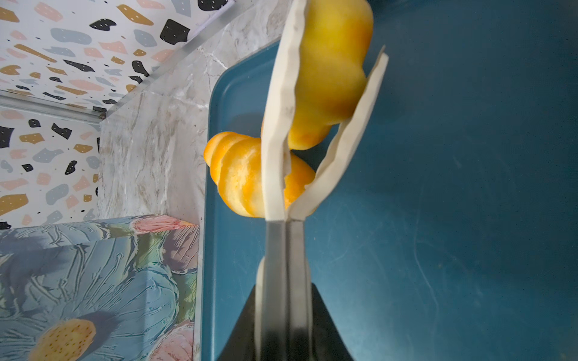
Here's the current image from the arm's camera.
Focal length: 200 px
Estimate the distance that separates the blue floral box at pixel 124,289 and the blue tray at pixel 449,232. Best guess: 10.5 inches.
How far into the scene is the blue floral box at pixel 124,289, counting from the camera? Estimated at 7.7 inches.
